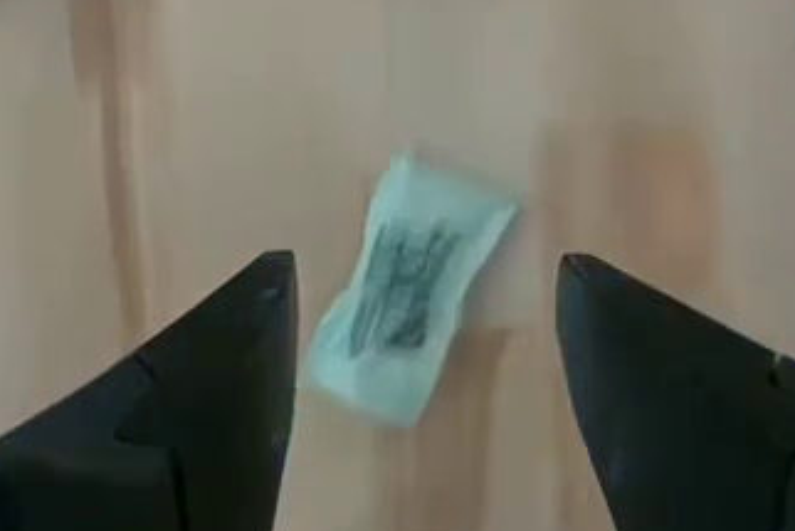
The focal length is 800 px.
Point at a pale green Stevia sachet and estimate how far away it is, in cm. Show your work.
Position in the image: (440, 218)
Edge pixels: (350, 406), (458, 176)
Size in pixels = sqrt((458 - 350)**2 + (406 - 176)**2) = 254 px
Physical size ~ 6.1 cm
Distance from the camera = focal length * physical size / size in pixels = 800 * 6.1 / 254 = 19.2 cm
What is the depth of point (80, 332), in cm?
19.0
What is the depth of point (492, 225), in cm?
19.2
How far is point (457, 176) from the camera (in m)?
0.192
